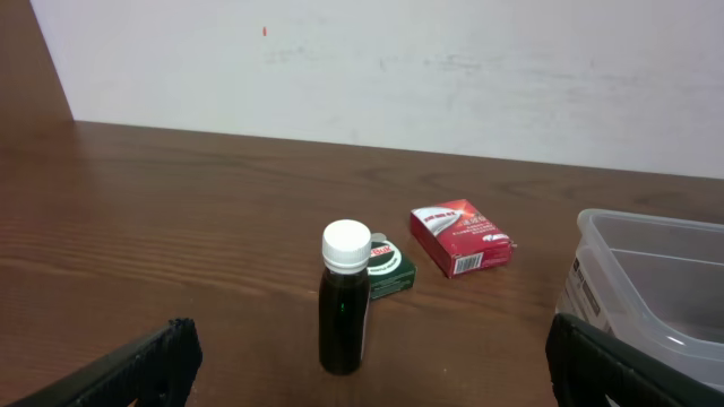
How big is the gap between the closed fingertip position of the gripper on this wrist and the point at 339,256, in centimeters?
11.7

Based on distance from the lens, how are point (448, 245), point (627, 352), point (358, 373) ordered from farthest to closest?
point (448, 245) → point (358, 373) → point (627, 352)

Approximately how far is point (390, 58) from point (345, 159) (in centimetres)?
16.4

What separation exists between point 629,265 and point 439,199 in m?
0.226

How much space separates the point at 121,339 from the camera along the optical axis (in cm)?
27.5

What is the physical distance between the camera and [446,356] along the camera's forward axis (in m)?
0.282

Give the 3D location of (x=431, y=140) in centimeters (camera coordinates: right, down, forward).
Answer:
(11.0, -10.3, 59.9)

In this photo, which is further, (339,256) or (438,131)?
(438,131)

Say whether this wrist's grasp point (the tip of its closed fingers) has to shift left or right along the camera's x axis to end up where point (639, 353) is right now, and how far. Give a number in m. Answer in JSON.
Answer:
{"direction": "right", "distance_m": 0.054}

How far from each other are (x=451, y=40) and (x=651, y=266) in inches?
14.68

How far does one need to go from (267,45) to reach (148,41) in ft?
0.608

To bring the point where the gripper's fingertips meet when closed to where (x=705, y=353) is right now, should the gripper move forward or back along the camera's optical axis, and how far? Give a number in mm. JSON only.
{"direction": "forward", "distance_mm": 95}

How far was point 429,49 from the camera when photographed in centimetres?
52.5

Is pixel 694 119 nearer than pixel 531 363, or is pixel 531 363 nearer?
pixel 531 363

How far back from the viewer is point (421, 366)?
0.894 ft

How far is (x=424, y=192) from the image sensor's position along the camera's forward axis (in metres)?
0.496

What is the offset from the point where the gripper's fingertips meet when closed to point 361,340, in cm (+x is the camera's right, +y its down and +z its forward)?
(-0.1, 6.0, 15.5)

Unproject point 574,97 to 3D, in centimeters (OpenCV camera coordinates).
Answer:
(31.3, -15.9, 54.4)

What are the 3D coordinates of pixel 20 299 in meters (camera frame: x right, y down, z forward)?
(-0.284, 0.079, 0.301)

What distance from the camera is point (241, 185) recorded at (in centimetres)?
48.1

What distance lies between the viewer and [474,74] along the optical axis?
53.8 cm

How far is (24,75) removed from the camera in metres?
0.551

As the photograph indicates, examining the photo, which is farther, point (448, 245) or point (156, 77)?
point (156, 77)

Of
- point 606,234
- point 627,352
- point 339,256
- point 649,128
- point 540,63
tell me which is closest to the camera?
point 627,352

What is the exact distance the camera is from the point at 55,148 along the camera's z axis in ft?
1.771

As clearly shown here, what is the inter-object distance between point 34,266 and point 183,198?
0.155 meters

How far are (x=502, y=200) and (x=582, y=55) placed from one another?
23.8 centimetres
